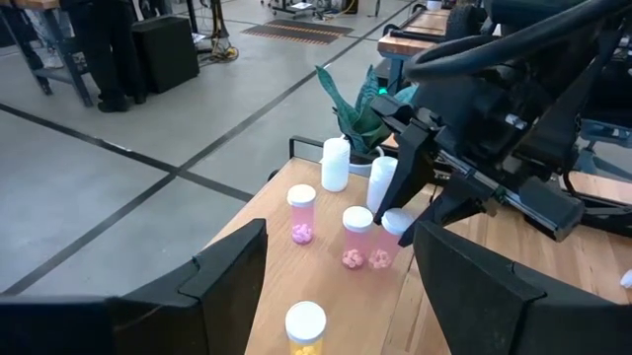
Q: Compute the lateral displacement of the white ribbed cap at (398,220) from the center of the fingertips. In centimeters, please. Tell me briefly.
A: Estimate: 6 cm right.
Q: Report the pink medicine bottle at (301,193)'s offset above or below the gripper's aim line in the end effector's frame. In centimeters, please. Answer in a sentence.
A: It's 6 cm down in the gripper's frame.
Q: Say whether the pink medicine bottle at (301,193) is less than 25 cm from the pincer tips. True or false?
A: true
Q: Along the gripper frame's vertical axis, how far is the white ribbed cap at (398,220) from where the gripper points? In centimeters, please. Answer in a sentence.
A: Move the gripper 7 cm down.
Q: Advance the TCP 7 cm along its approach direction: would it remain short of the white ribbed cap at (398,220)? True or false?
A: true
